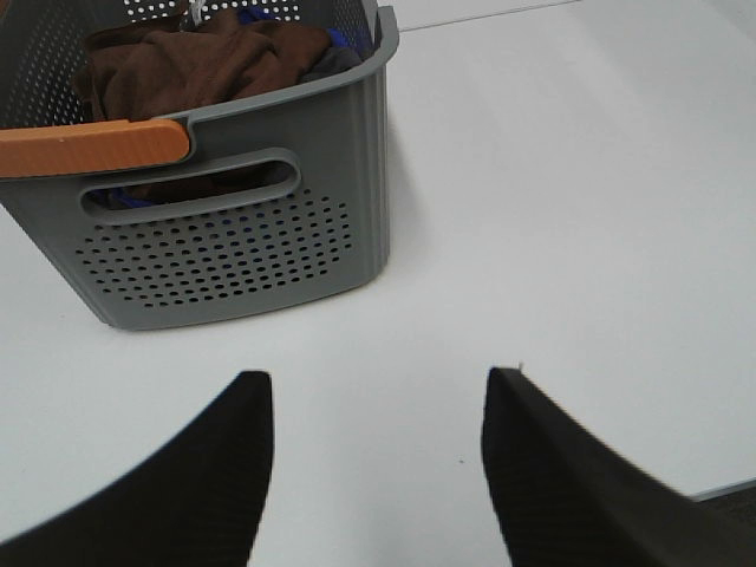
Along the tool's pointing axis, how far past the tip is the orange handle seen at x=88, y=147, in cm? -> Approximately 19.2 cm.
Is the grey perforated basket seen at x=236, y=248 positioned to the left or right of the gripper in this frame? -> Left.
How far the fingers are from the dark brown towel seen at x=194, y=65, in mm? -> Approximately 368 mm.
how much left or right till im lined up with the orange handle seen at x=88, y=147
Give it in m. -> Left: 0.140 m.
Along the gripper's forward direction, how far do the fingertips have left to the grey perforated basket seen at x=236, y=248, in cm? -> Approximately 25.5 cm.
